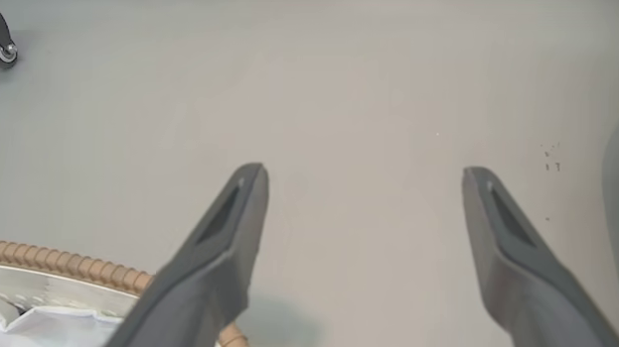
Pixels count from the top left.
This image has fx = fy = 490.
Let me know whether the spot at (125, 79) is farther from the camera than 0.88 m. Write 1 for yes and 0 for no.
0
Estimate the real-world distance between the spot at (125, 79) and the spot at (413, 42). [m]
The straight-line distance between the spot at (125, 79) and the spot at (413, 42) is 0.314 m.
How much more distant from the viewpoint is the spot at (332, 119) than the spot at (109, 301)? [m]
The depth of the spot at (332, 119) exceeds that of the spot at (109, 301) by 0.194 m.
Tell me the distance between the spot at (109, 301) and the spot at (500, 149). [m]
The segment joining the spot at (109, 301) and the spot at (500, 149) has a length of 0.316 m.
